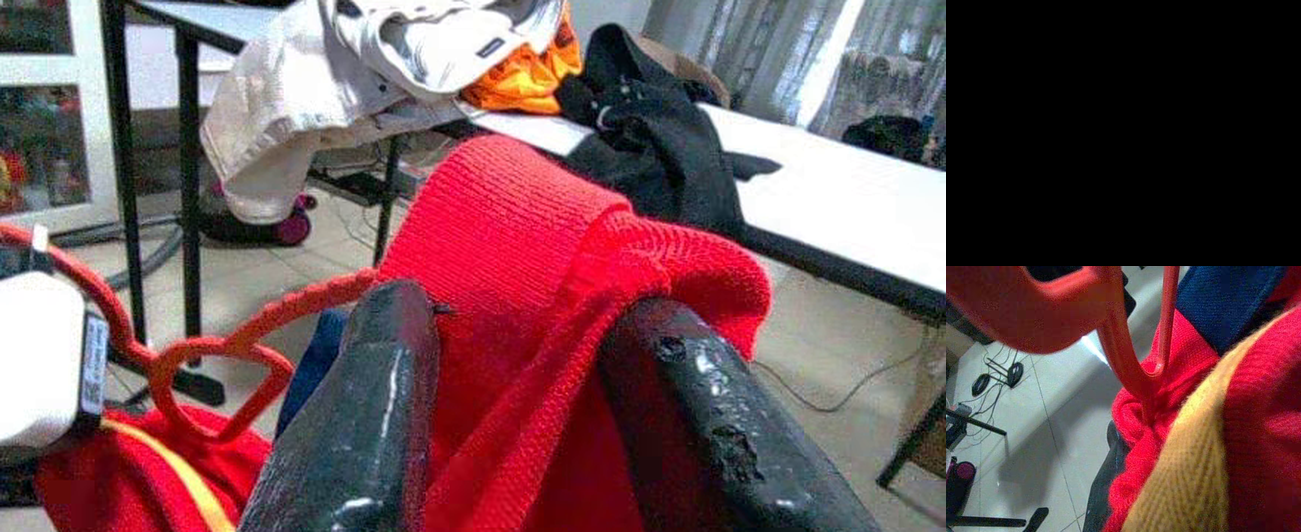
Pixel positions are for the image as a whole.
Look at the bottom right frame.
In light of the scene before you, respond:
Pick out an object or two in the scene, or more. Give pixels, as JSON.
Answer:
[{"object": "red hanger", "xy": [1129, 360]}]

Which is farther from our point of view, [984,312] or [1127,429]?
[1127,429]

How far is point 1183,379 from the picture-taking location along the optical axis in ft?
0.272

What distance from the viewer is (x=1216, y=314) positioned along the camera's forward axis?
81 millimetres

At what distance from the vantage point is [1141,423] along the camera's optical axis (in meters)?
0.079

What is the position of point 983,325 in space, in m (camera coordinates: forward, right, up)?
(0.044, -0.028, 0.014)

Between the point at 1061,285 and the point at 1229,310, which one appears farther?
the point at 1229,310

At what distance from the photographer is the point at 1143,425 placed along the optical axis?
3.07 inches

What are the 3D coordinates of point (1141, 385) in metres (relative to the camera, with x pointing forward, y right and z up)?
(0.069, 0.005, 0.004)

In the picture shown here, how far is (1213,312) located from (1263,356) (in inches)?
1.37

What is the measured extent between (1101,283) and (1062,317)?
1.4cm

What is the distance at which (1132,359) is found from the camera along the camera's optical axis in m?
0.064

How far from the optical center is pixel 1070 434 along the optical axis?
1.002 meters

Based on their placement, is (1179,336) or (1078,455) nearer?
(1179,336)

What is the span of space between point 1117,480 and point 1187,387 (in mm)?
40

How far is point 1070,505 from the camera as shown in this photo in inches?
33.81

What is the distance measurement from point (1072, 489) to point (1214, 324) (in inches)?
36.28

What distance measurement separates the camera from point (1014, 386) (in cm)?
139.8
